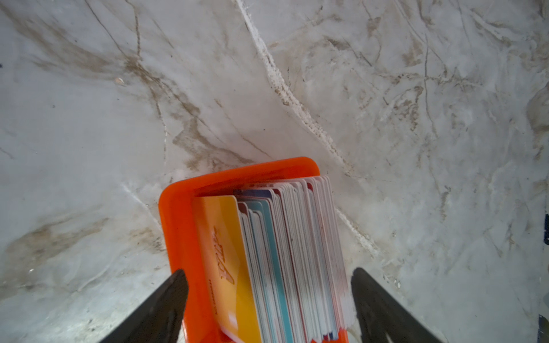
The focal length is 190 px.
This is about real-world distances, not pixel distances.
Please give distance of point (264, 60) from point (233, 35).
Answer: Roughly 29 mm
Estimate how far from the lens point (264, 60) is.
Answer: Roughly 158 mm
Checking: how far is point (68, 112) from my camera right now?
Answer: Roughly 127 mm
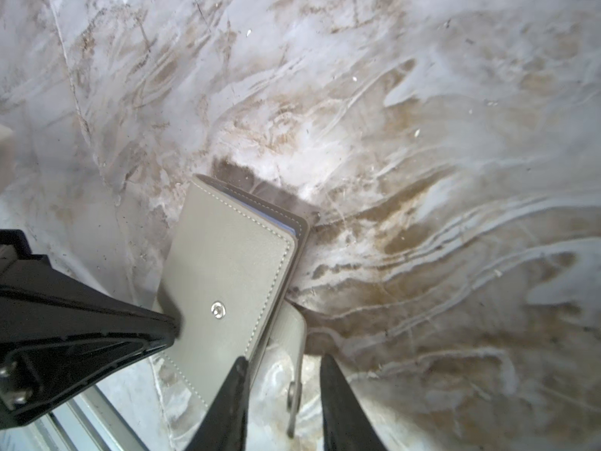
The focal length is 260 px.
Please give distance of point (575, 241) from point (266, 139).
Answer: Roughly 137 mm
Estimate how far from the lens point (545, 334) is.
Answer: Roughly 98 mm
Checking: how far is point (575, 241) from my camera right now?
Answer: Roughly 96 mm
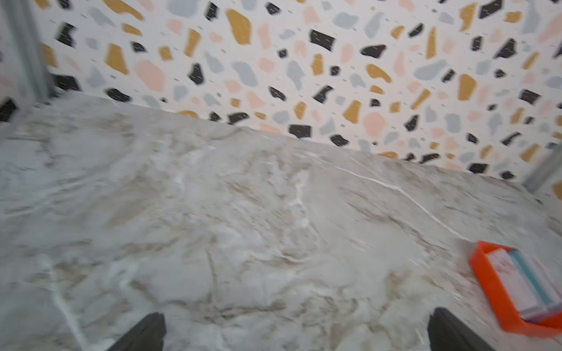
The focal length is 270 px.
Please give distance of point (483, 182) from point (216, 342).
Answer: Roughly 709 mm
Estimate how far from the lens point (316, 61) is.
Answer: Roughly 554 mm
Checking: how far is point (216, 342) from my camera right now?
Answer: Roughly 292 mm
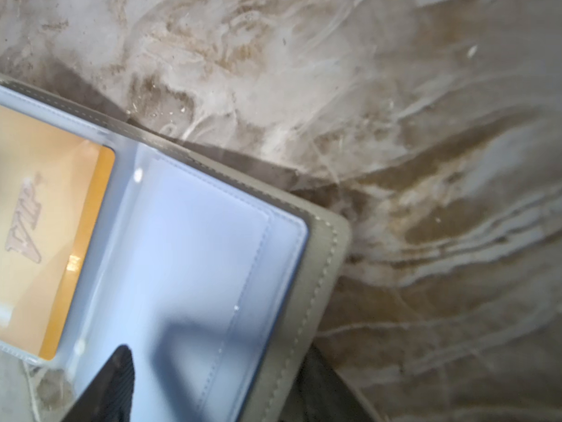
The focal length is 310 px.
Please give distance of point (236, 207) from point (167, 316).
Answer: Roughly 42 mm
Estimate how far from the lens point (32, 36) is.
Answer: Roughly 128 mm
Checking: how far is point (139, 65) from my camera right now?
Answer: Roughly 116 mm
